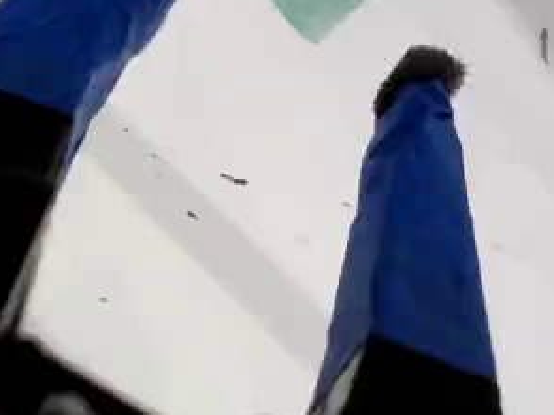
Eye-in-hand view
1. How far is pixel (343, 191) from where the picture was taken, in meters?
0.292
2. What depth does the camera see pixel (496, 210) at, in meters?
0.267
3. How far is pixel (317, 168) from me, looking through this camera, in meters?
0.292
